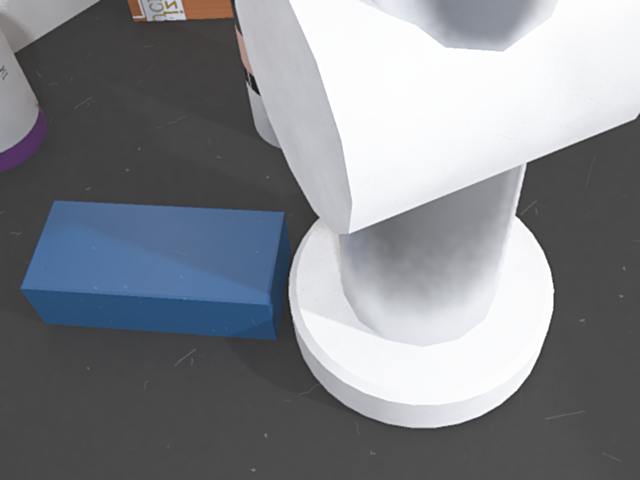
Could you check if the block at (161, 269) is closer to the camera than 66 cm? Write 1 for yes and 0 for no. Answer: 1
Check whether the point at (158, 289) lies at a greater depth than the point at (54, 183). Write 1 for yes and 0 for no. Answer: 0
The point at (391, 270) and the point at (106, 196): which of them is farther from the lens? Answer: point at (106, 196)
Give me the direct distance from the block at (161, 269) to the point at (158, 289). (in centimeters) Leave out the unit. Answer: 1.2
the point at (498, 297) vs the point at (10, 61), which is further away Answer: point at (10, 61)
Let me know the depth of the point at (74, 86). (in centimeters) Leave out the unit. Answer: 52.4
